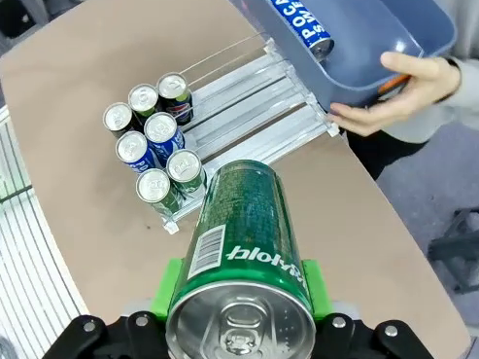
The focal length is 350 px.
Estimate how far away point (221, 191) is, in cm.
16.4
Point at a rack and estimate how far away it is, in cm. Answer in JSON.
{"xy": [257, 113], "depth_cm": 68.2}
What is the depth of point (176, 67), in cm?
72.4
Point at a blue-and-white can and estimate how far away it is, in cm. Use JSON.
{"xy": [164, 135], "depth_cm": 52.8}
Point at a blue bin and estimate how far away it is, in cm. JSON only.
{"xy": [369, 4], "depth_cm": 47.1}
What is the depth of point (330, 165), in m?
0.66
